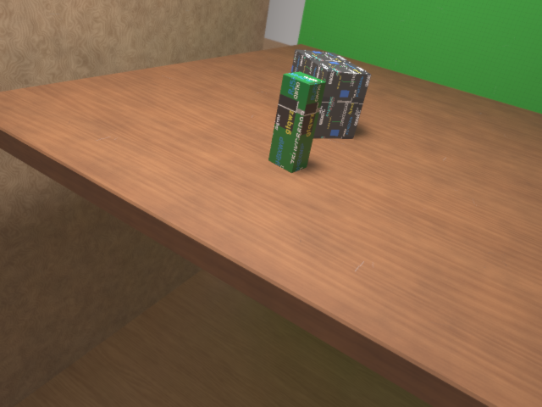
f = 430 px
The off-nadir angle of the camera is 59 degrees.
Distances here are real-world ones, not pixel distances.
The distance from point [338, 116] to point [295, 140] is 14 cm.
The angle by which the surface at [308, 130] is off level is 90 degrees.
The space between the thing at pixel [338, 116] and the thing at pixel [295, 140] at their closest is 8 cm.
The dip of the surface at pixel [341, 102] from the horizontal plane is 90 degrees.
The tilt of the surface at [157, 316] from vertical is 90 degrees.
